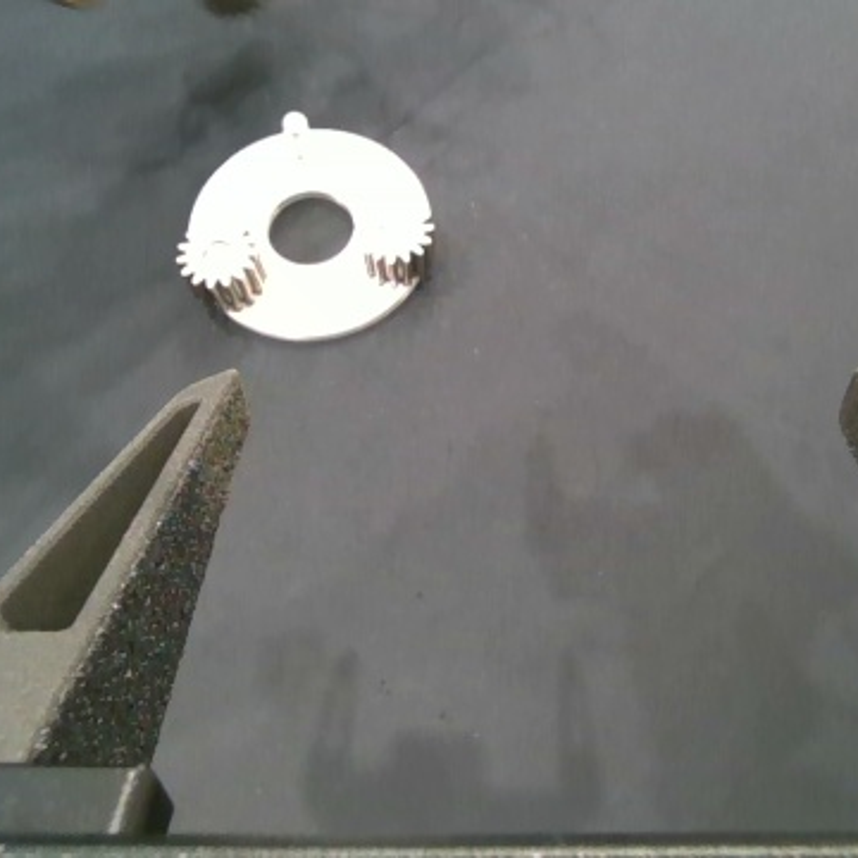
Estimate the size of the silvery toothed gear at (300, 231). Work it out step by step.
Actual span: about 13.9 cm
Edge pixels: (200, 195), (422, 275)
Apparent span = sqrt((422 - 200)^2 + (275 - 195)^2) = 236 px
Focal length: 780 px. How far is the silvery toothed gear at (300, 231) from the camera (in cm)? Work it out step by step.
Distance = focal length * actual span / apparent span = 780 * 13.9 / 236 = 45.9 cm
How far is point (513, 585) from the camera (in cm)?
38.4
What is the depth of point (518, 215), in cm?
45.7
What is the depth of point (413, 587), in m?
0.383
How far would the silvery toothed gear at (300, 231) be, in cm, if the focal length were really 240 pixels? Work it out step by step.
Distance = focal length * actual span / apparent span = 240 * 13.9 / 236 = 14.1 cm
